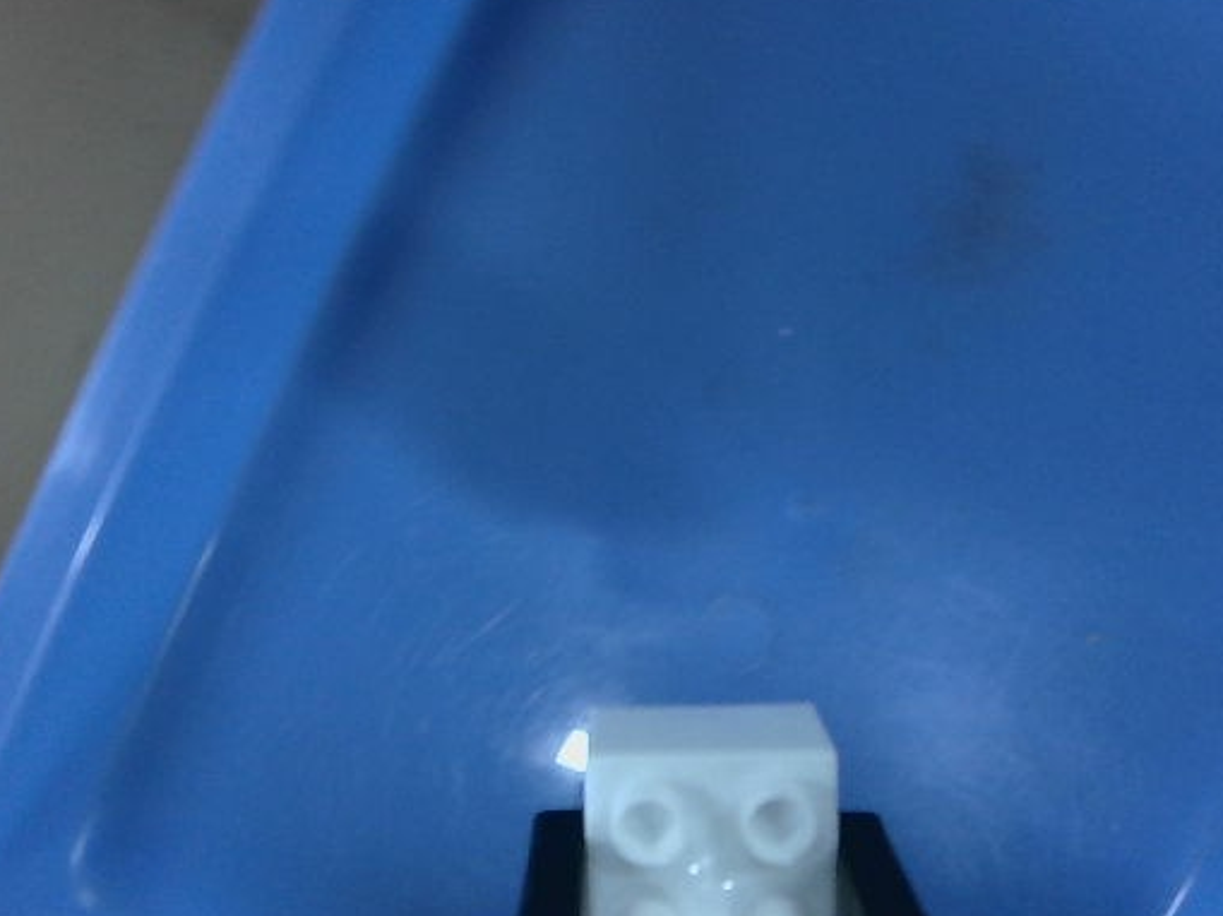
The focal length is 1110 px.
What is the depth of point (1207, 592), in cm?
21.3
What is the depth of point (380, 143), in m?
0.20
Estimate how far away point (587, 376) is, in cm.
21.1
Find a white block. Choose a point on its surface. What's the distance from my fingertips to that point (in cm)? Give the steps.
Where the fingertips would meet: pixel (717, 868), depth ≈ 16.0 cm
White block: pixel (712, 801), depth ≈ 14.7 cm
Forward = object depth - fingertip depth = 14.7 - 16.0 = -1.3 cm
Right of the fingertips ≈ -0.2 cm
Down from the fingertips ≈ -1.4 cm
Straight-line distance = sqrt(forward^2 + right^2 + down^2) = sqrt((-1.3)^2 + (-0.2)^2 + (-1.4)^2) = 1.9 cm
